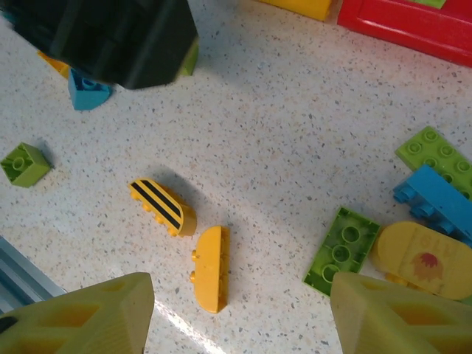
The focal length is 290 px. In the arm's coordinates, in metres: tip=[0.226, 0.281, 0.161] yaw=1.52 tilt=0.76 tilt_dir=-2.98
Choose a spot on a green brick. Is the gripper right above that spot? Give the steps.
Green brick: pixel (343, 248)
Where the gripper would land: (275, 272)
Offset right in the picture: about 0.051 m
Offset up in the picture: about 0.018 m
Picture right, in the arm's axes = (cos(yaw), sin(yaw)) = (cos(1.52), sin(1.52)) = (0.051, 0.999)
Picture up, in the arm's axes = (-sin(yaw), cos(yaw)) = (-0.999, 0.051)
Move = offset right * picture right + offset up * picture up = 0.051 * (0.051, 0.999) + 0.018 * (-0.999, 0.051) = (-0.015, 0.052) m
Goal = tip + move = (0.226, 0.281) + (-0.015, 0.052) = (0.211, 0.333) m
Distance to move = sqrt((-0.015)^2 + 0.052^2) = 0.054 m
Lined up (within 0.02 m)? 0.054 >= 0.02, so no
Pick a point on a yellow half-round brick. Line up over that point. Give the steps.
Yellow half-round brick: pixel (210, 267)
Where the gripper would land: (275, 272)
Offset right in the picture: about -0.045 m
Offset up in the picture: about 0.005 m
Picture right, in the arm's axes = (cos(yaw), sin(yaw)) = (cos(1.52), sin(1.52)) = (0.051, 0.999)
Picture up, in the arm's axes = (-sin(yaw), cos(yaw)) = (-0.999, 0.051)
Move = offset right * picture right + offset up * picture up = -0.045 * (0.051, 0.999) + 0.005 * (-0.999, 0.051) = (-0.007, -0.045) m
Goal = tip + move = (0.226, 0.281) + (-0.007, -0.045) = (0.219, 0.236) m
Distance to move = sqrt((-0.007)^2 + (-0.045)^2) = 0.046 m
Lined up to begin with (within 0.02 m)? 0.046 >= 0.02, so no
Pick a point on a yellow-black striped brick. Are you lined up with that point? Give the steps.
Yellow-black striped brick: pixel (164, 206)
Where the gripper would land: (275, 272)
Offset right in the picture: about -0.085 m
Offset up in the picture: about 0.052 m
Picture right, in the arm's axes = (cos(yaw), sin(yaw)) = (cos(1.52), sin(1.52)) = (0.051, 0.999)
Picture up, in the arm's axes = (-sin(yaw), cos(yaw)) = (-0.999, 0.051)
Move = offset right * picture right + offset up * picture up = -0.085 * (0.051, 0.999) + 0.052 * (-0.999, 0.051) = (-0.056, -0.082) m
Goal = tip + move = (0.226, 0.281) + (-0.056, -0.082) = (0.170, 0.199) m
Distance to move = sqrt((-0.056)^2 + (-0.082)^2) = 0.099 m
Lined up (within 0.02 m)? 0.099 >= 0.02, so no
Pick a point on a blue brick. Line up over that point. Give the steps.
Blue brick: pixel (435, 199)
Where the gripper would land: (275, 272)
Offset right in the picture: about 0.113 m
Offset up in the picture: about 0.049 m
Picture right, in the arm's axes = (cos(yaw), sin(yaw)) = (cos(1.52), sin(1.52)) = (0.051, 0.999)
Picture up, in the arm's axes = (-sin(yaw), cos(yaw)) = (-0.999, 0.051)
Move = offset right * picture right + offset up * picture up = 0.113 * (0.051, 0.999) + 0.049 * (-0.999, 0.051) = (-0.043, 0.115) m
Goal = tip + move = (0.226, 0.281) + (-0.043, 0.115) = (0.183, 0.396) m
Distance to move = sqrt((-0.043)^2 + 0.115^2) = 0.123 m
Lined up to begin with (within 0.02 m)? 0.123 >= 0.02, so no
